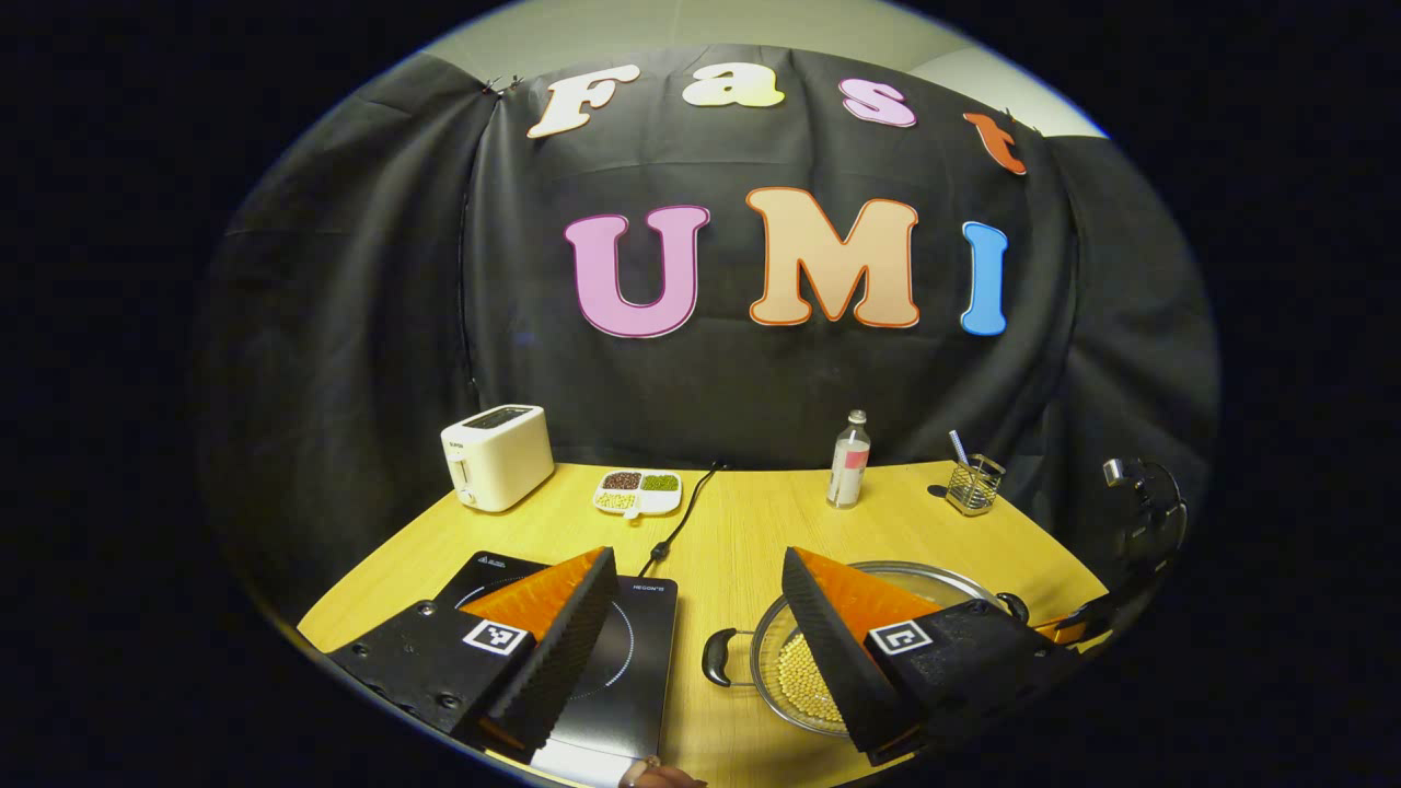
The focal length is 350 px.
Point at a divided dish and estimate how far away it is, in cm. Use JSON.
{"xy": [638, 493], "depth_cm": 58.3}
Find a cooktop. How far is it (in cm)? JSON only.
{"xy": [624, 657], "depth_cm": 22.5}
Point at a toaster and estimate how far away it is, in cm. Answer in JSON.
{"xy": [496, 456], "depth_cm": 51.0}
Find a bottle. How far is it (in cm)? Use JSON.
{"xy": [849, 460], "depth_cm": 52.7}
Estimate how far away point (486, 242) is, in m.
0.665
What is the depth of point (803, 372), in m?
0.662
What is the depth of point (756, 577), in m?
0.395
